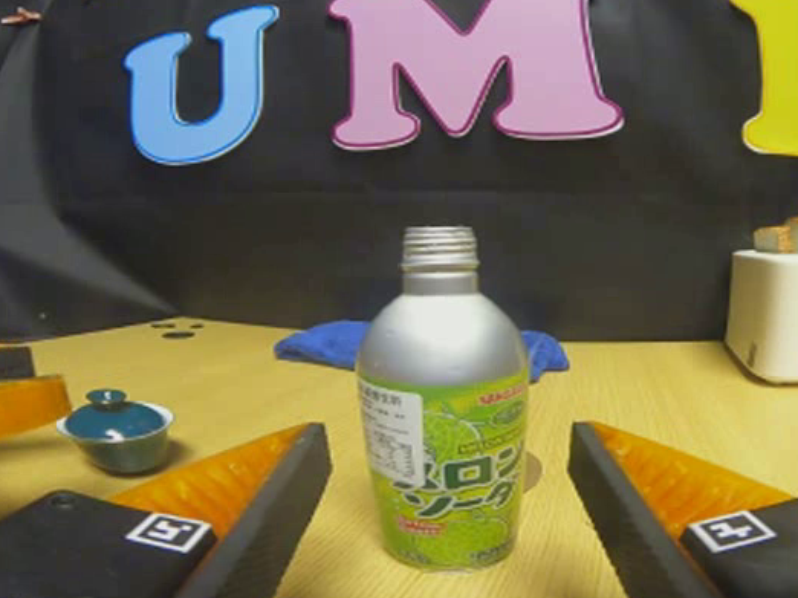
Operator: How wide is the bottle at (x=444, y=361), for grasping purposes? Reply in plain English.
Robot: It measures about 7 cm.
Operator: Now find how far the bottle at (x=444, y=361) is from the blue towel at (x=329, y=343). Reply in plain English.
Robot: Around 47 cm, point to point.
